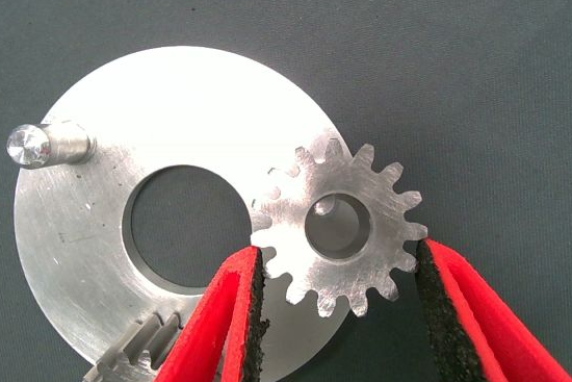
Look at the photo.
**Question:** Quick check: width of the bare pin? Use m.
**Answer:** Approximately 0.014 metres.

**Question:** What's the camera's distance to the bare pin? Use m.
**Answer:** I'd estimate 0.122 metres.

**Question:** How long is the bare pin in reality? Use m.
**Answer:** I'd guess 0.030 metres.

